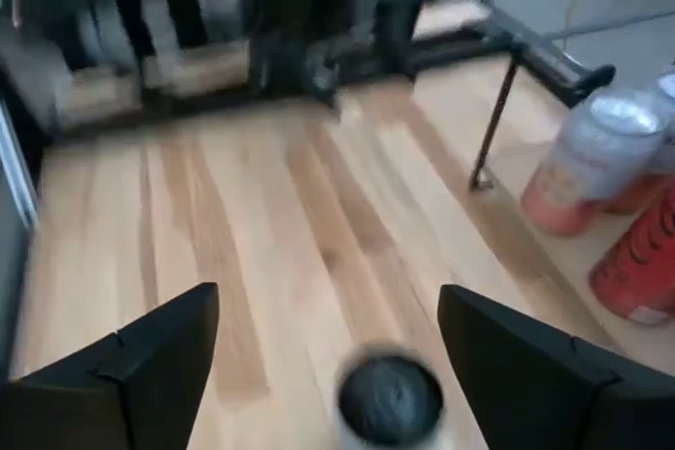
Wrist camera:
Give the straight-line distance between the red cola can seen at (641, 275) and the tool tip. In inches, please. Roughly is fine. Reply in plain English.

About 12 inches straight-line.

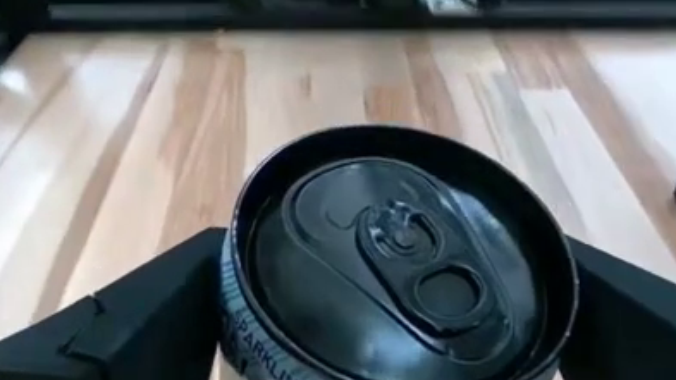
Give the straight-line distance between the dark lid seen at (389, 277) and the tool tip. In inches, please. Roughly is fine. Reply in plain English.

About 1 inch straight-line.

